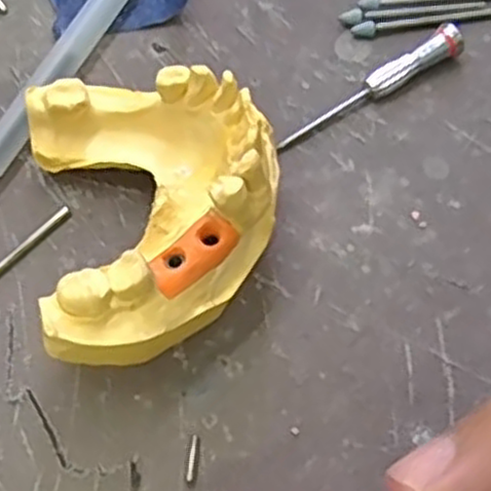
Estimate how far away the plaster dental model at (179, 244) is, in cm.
18.1
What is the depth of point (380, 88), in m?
0.206
